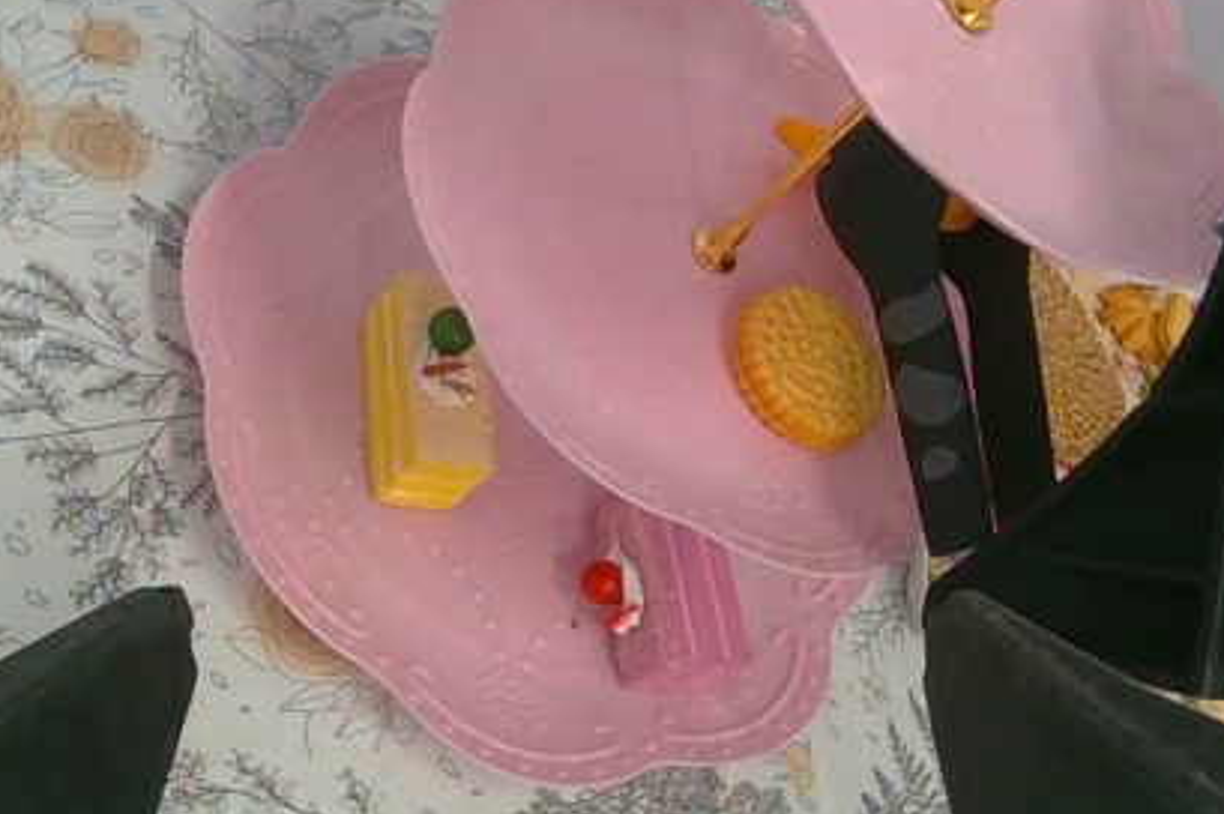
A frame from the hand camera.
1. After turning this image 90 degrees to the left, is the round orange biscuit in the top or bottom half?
top
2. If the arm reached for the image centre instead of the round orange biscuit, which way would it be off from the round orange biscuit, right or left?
left
